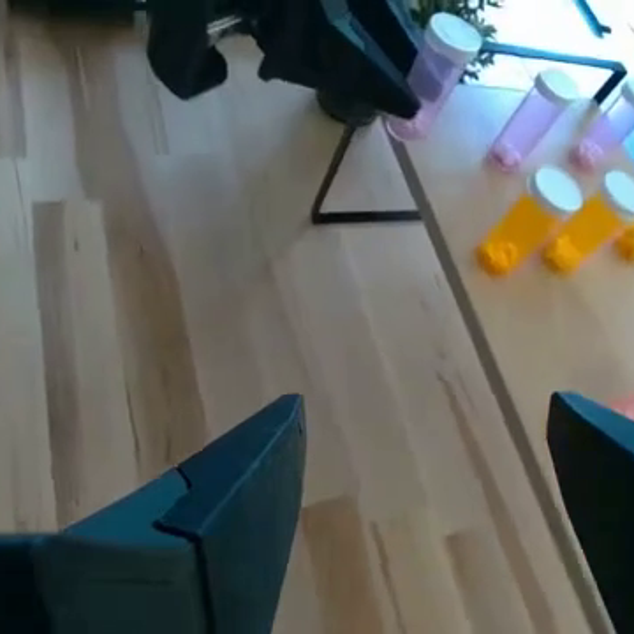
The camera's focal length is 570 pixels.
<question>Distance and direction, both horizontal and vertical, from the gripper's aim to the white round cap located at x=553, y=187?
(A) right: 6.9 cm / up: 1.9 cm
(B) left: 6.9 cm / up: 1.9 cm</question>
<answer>A</answer>
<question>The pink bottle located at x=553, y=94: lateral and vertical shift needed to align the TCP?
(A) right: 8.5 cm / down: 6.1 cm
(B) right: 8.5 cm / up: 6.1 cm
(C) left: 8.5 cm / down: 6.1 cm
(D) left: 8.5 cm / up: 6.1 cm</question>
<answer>B</answer>
